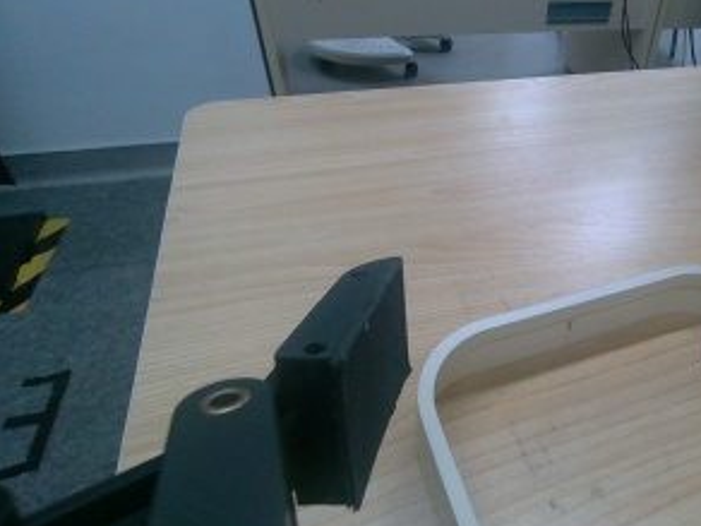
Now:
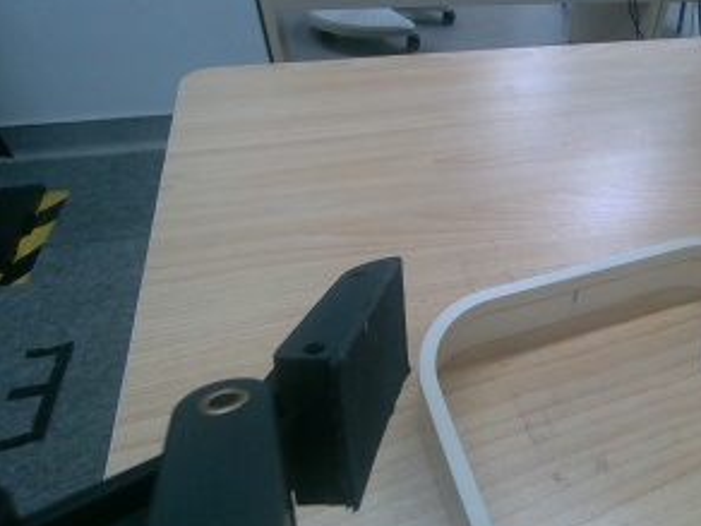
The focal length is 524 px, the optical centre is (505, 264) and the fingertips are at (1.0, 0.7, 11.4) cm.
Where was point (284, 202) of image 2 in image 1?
[286, 234]
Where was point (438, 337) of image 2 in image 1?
[437, 365]
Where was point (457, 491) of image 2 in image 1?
[455, 519]
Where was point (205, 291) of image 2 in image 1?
[209, 323]
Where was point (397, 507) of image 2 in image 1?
out of view
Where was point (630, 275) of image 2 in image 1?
[623, 303]
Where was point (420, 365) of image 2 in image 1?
[418, 393]
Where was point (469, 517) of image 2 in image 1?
out of view
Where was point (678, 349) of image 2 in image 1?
[671, 375]
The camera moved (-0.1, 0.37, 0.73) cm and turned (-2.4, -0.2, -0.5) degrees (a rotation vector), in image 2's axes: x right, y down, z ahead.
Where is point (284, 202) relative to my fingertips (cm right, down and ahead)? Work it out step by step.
Match in image 1: (286, 234)
Lens distortion: small
Without the rotation = (286, 234) rotated by (2.4, 0.2, 0.5) degrees = (288, 210)
Disparity in y = 210 - 202 = 8 px, too small to triangulate
Depth: about 29.8 cm
Right of the camera = (x - centre x) * depth / focal length = (284 - 505) * 29.8 / 524 = -12.6 cm
Down from the camera = (y - centre y) * depth / focal length = (202 - 264) * 29.8 / 524 = -3.5 cm
From the fingertips = (right, down, depth) - fingertips = (-12.6, -3.5, 29.8) - (1.0, 0.7, 11.4) = (-13.6, -4.2, 18.4) cm
Between the fingers? no
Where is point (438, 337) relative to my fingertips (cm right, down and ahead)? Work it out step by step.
Match in image 1: (437, 365)
Lens distortion: small
Without the rotation = (437, 365) rotated by (2.4, 0.2, 0.5) degrees = (439, 342)
Disparity in y = 342 - 337 = 5 px, too small to triangulate
Depth: about 19.3 cm
Right of the camera = (x - centre x) * depth / focal length = (438 - 505) * 19.3 / 524 = -2.5 cm
Down from the camera = (y - centre y) * depth / focal length = (337 - 264) * 19.3 / 524 = 2.7 cm
From the fingertips = (right, down, depth) - fingertips = (-2.5, 2.7, 19.3) - (1.0, 0.7, 11.4) = (-3.5, 2.0, 7.9) cm
Between the fingers? no
